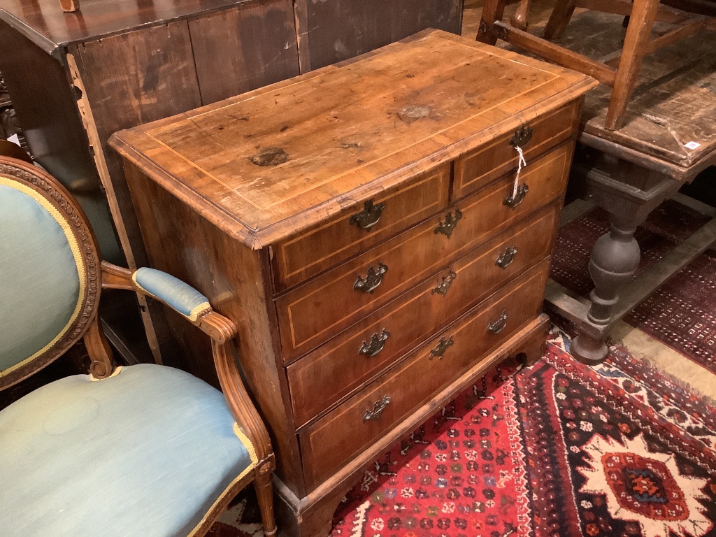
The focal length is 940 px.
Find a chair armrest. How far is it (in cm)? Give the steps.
Pixel: (212, 328)
Opposite edges: (106, 261), (273, 465)
Size in pixels = sqrt((273 - 106)^2 + (465 - 261)^2) = 264 px
True size: about 58.4 cm
Depth = focal length * true size / size in pixels = 940 * 58.4 / 264 = 207.9 cm
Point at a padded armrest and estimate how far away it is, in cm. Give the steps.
Pixel: (172, 292)
Opposite edges: (135, 272), (208, 311)
Size in pixels = sqrt((208 - 135)^2 + (311 - 272)^2) = 83 px
True size: about 18.2 cm
Depth = focal length * true size / size in pixels = 940 * 18.2 / 83 = 206.1 cm
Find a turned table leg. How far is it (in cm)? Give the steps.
Pixel: (614, 244)
Opposite edges: (593, 364), (627, 161)
Size in pixels = sqrt((627 - 593)^2 + (364 - 161)^2) = 206 px
True size: about 57.4 cm
Depth = focal length * true size / size in pixels = 940 * 57.4 / 206 = 261.9 cm
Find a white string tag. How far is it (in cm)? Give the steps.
Pixel: (519, 169)
Opposite edges: (514, 198), (521, 147)
Size in pixels = sqrt((521 - 514)^2 + (198 - 147)^2) = 51 px
True size: about 12.2 cm
Depth = focal length * true size / size in pixels = 940 * 12.2 / 51 = 224.9 cm
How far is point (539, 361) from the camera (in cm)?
291.6
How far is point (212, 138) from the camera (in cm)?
206.3
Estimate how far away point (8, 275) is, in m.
2.00
